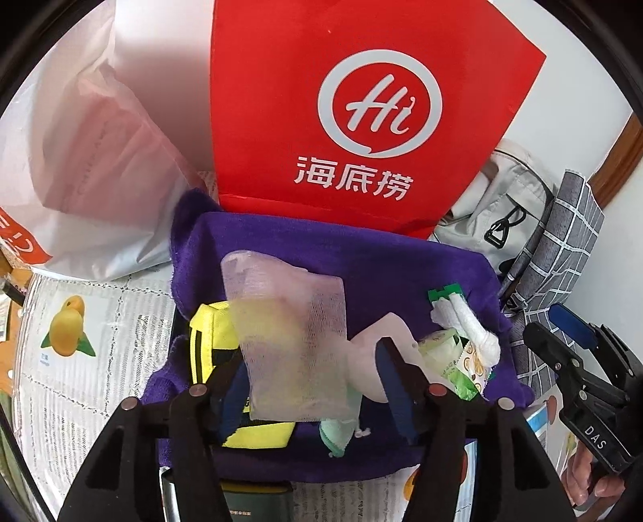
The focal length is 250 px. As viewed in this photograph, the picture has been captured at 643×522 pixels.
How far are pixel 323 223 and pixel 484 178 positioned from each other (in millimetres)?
192

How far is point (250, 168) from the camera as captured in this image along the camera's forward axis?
0.173m

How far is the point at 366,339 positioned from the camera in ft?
0.538

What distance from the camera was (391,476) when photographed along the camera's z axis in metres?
0.157

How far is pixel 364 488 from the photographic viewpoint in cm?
14.9

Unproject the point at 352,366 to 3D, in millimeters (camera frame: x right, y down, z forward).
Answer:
(22, 55, 150)

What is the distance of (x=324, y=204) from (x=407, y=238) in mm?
96

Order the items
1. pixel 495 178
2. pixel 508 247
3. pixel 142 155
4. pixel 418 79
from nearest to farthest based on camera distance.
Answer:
pixel 418 79, pixel 142 155, pixel 495 178, pixel 508 247

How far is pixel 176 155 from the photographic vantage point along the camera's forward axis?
0.544ft

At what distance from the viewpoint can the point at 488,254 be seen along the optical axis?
0.856ft

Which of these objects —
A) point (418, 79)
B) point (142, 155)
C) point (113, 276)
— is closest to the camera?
point (418, 79)

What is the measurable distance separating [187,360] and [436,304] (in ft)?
0.783

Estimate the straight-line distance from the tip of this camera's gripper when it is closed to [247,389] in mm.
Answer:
47

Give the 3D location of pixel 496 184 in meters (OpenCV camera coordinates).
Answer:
(0.195, -0.102, 0.202)

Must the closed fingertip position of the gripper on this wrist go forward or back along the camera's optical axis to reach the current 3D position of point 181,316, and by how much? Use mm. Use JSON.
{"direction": "forward", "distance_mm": 27}

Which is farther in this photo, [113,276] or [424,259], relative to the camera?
[424,259]

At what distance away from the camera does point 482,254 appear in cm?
26.1

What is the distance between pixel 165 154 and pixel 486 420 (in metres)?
0.250

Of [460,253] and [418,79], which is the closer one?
[418,79]

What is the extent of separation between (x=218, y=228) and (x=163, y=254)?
0.057 metres

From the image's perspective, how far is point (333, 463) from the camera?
13.4cm

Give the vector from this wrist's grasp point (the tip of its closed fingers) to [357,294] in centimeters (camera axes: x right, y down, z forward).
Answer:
(3.8, -2.0, 10.3)

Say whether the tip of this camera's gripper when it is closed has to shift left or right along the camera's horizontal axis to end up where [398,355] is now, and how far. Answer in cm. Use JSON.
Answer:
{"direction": "right", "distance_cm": 3.4}

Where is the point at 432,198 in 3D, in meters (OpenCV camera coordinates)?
(0.106, -0.074, 0.202)

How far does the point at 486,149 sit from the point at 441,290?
16.3 cm

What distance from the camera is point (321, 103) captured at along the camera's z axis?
0.128 meters

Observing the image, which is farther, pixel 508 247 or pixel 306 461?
pixel 508 247
